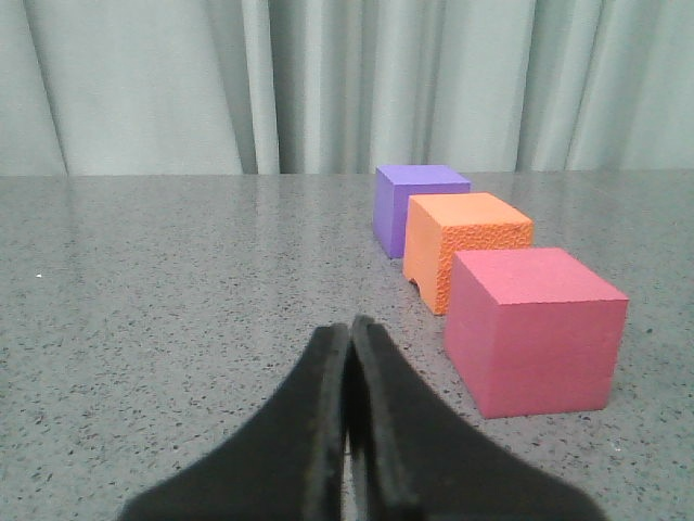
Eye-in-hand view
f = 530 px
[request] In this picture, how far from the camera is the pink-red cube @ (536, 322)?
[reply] 0.229 m
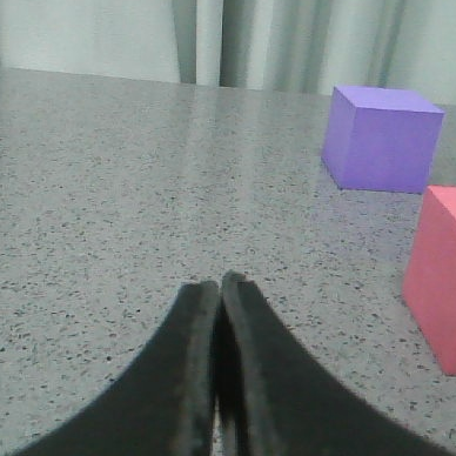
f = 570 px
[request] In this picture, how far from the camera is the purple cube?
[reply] 0.387 m
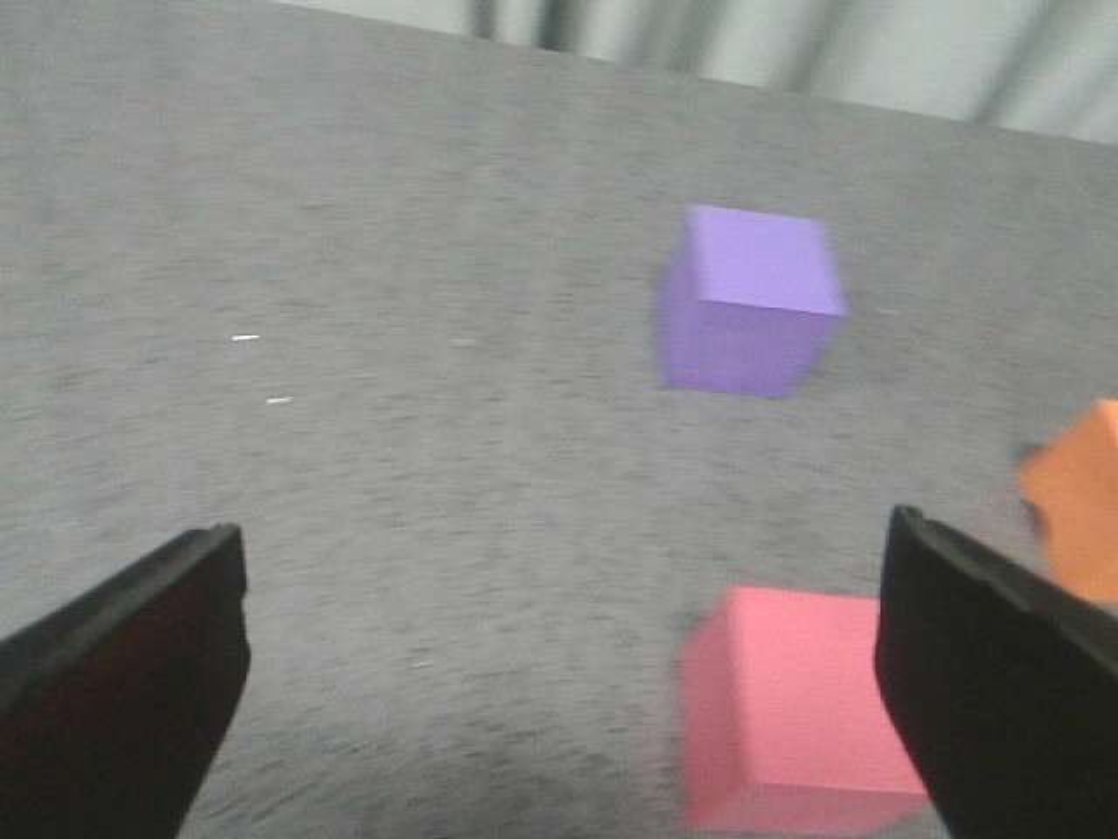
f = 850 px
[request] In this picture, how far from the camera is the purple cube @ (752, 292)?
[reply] 0.359 m
